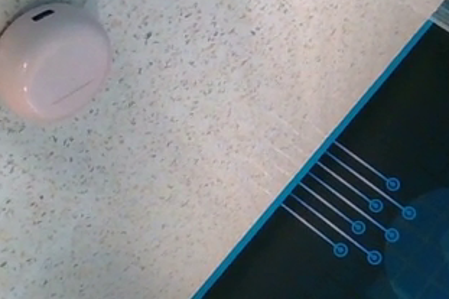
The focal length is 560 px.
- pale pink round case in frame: Yes
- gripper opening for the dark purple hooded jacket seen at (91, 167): No dark purple hooded jacket in view
